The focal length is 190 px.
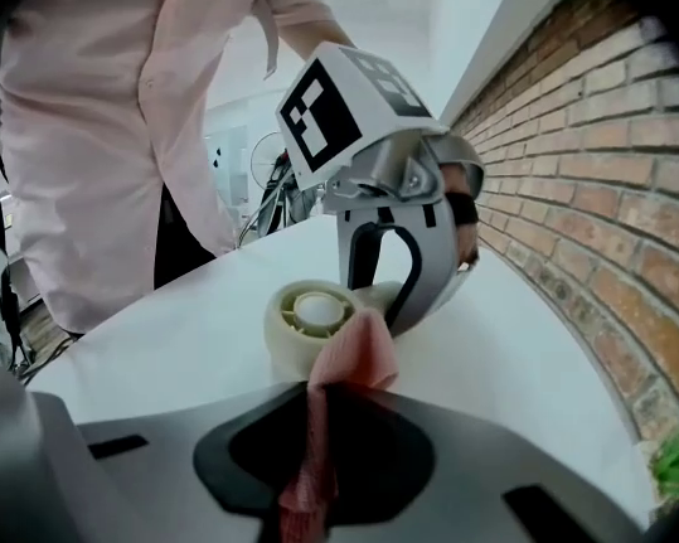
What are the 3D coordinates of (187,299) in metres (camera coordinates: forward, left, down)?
(0.177, 0.174, 0.030)

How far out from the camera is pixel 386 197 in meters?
0.125

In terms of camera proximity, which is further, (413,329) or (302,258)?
(302,258)

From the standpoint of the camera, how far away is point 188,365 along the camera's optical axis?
10.8cm

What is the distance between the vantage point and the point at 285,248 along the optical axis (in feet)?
1.126

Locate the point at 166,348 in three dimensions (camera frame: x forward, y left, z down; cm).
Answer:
(11.5, 14.4, 6.3)

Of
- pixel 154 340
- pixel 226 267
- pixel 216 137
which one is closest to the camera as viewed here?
pixel 154 340

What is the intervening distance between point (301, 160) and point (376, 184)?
0.217 ft

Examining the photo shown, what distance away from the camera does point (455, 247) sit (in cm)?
10.1

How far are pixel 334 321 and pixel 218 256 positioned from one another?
272mm

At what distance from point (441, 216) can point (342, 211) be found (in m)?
0.084

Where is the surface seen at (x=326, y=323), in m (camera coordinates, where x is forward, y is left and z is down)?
(0.122, 0.008, 0.034)

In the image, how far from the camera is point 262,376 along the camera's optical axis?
0.383ft

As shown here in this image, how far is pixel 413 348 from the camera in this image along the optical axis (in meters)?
0.161

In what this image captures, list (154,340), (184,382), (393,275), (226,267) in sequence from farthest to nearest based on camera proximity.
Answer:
(393,275), (226,267), (154,340), (184,382)

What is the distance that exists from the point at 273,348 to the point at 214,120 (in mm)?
4140

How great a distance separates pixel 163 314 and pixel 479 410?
301 mm

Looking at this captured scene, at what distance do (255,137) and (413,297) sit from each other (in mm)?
3360

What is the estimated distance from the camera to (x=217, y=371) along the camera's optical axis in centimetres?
11.2

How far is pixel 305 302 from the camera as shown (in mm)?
131

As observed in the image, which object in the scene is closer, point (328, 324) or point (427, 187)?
point (427, 187)

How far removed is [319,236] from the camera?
1.418ft

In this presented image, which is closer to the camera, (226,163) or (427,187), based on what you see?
(427,187)
